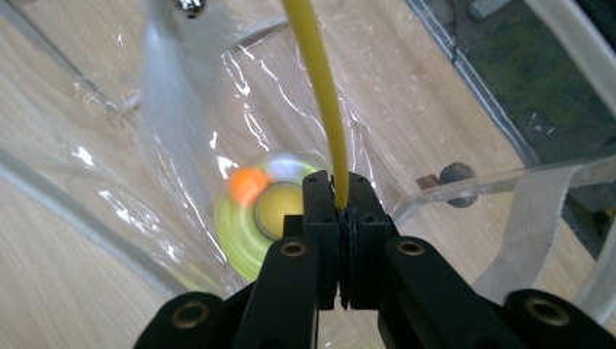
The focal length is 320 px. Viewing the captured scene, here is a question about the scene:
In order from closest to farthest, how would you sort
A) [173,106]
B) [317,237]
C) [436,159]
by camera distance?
[317,237] → [173,106] → [436,159]

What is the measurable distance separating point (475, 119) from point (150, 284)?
374 mm

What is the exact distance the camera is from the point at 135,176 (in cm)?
28.3

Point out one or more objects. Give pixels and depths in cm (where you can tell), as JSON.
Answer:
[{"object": "white strap", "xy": [531, 218], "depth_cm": 16.0}, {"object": "toy", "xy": [265, 214]}, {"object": "thin yellow rod", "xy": [320, 87]}]

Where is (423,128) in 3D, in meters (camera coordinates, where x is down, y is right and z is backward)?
(-0.050, 0.127, -0.344)

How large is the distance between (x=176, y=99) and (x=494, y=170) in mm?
346

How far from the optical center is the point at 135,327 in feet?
0.866

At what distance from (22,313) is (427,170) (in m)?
0.384

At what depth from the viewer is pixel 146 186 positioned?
0.283 m

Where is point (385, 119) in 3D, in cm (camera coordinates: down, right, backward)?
(-5.8, 8.3, -33.7)

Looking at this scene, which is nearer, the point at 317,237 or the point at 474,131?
the point at 317,237

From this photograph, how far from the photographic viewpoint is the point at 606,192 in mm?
1229

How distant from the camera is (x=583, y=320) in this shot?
0.172 feet

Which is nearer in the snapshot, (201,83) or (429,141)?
(201,83)

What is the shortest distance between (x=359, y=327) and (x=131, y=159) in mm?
263

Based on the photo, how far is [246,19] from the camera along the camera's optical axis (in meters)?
0.325

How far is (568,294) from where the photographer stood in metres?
0.346

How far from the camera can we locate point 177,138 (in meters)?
0.295
